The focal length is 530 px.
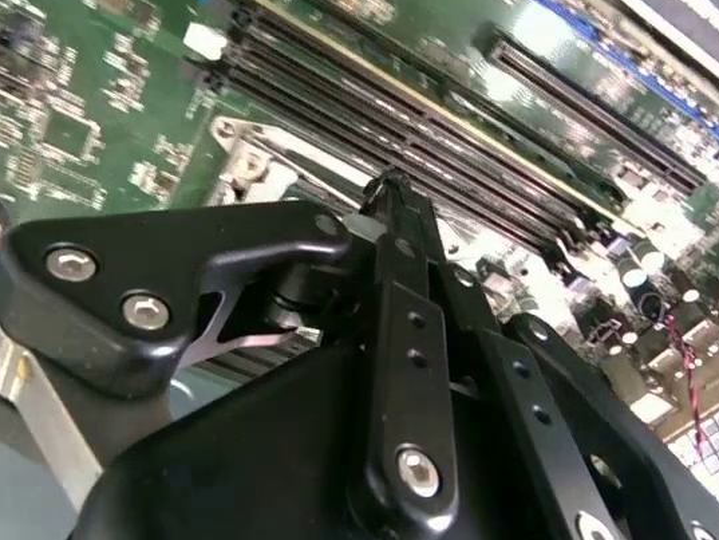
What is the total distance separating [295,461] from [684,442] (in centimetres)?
21.5

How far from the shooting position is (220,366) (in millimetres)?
245

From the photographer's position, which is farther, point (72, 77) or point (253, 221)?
point (72, 77)

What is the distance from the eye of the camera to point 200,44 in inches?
5.58

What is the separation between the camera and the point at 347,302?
0.373 feet

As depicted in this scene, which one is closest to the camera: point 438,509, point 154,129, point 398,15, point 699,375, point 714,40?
point 438,509

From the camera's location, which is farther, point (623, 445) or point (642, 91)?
point (642, 91)

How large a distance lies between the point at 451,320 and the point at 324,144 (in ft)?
0.30

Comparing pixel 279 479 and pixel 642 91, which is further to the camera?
pixel 642 91

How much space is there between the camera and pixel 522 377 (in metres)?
0.09

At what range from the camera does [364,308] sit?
0.10 metres

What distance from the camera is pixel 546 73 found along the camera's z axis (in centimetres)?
15.6

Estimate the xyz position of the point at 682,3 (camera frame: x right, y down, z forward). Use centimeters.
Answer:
(5.6, -4.6, 8.9)

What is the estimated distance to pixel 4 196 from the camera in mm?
192

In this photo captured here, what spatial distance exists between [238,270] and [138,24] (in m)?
0.10

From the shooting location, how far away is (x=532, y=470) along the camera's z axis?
0.243ft

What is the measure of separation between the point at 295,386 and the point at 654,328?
203 mm

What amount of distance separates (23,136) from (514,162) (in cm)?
16.8

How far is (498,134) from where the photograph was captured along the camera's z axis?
15.4cm

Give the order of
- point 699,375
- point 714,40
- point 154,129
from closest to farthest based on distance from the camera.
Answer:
point 714,40, point 154,129, point 699,375

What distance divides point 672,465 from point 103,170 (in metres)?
0.19

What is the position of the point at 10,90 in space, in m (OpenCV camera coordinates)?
(-0.105, -0.054, 0.156)

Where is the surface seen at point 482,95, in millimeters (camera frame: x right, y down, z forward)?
(40, -56, 169)
